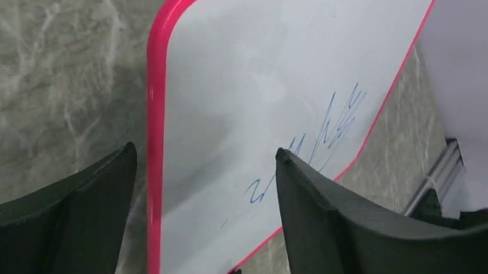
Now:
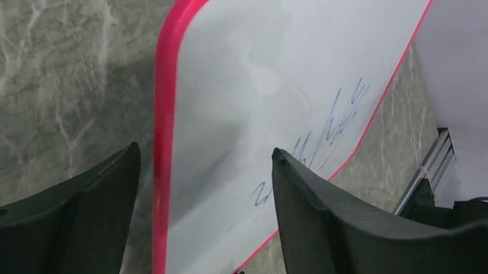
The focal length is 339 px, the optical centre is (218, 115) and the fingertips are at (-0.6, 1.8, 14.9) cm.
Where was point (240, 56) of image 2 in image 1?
[233, 55]
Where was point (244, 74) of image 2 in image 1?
[237, 73]
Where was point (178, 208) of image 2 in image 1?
[172, 205]
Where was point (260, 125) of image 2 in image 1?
[254, 122]
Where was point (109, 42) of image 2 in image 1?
[116, 45]
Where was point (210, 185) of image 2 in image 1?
[205, 182]
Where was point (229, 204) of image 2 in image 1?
[225, 202]
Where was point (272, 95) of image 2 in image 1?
[266, 93]
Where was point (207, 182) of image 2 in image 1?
[202, 179]
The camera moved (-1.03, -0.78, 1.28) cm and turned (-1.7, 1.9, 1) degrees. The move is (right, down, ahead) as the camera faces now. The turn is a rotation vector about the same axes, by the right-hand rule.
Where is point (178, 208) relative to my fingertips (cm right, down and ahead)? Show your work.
Match in image 1: (172, 205)
Lens distortion: small
Without the rotation = (172, 205) rotated by (1.7, -1.9, -1) degrees = (162, 196)
Disparity in x = 162 - 178 = -16 px
Pixels from centre = 162 - 218 = -56 px
Depth = (focal length · move right - pixels from centre · move ahead) / disparity = (339 · (-1.03) - (-56) · 1.28) / (-16) = (-349.17 - (-71.68)) / (-16) = -277.49 / (-16) = 17.3 cm
Right of the camera = (x - centre x) · depth / focal length = (178 - 218) · 17.3 / 339 = -2.0 cm
Down from the camera = (y - centre y) · depth / focal length = (208 - 115) · 17.3 / 339 = 4.7 cm
Offset = (right, down, depth) - fingertips = (-2.0, 4.7, 17.3) - (-0.6, 1.8, 14.9) = (-1.4, 2.9, 2.4) cm
Between the fingers? no
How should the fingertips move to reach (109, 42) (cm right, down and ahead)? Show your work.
Match in image 1: (116, 45)
Lens distortion: small
Without the rotation = (116, 45) rotated by (1.7, -1.9, -1) degrees = (102, 36)
Disparity in x = 102 - 109 = -7 px, too small to triangulate
Estimated depth ≈ 28.3 cm
Right of the camera = (x - centre x) · depth / focal length = (109 - 218) · 28.3 / 339 = -9.1 cm
Down from the camera = (y - centre y) · depth / focal length = (42 - 115) · 28.3 / 339 = -6.1 cm
Offset = (right, down, depth) - fingertips = (-9.1, -6.1, 28.3) - (-0.6, 1.8, 14.9) = (-8.5, -7.9, 13.4) cm
Between the fingers? no
